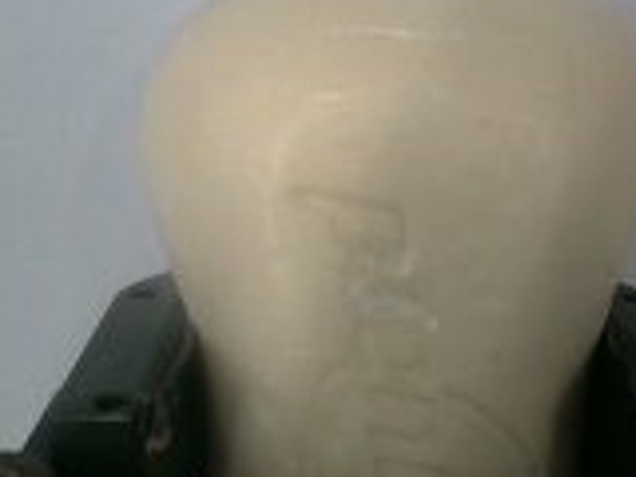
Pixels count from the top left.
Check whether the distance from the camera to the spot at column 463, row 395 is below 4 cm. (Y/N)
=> N
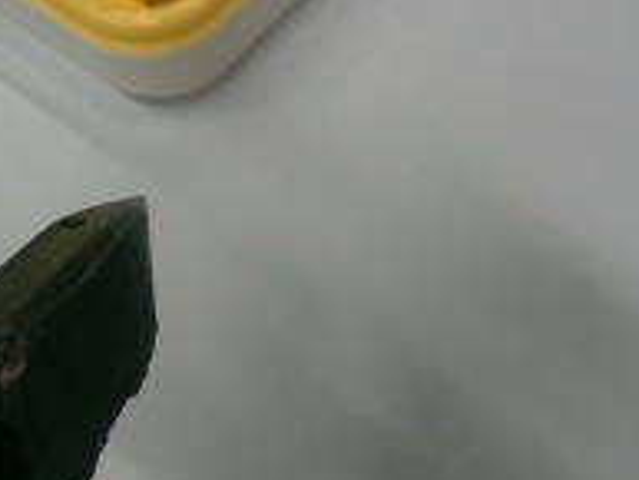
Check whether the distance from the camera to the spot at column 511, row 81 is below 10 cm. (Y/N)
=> N
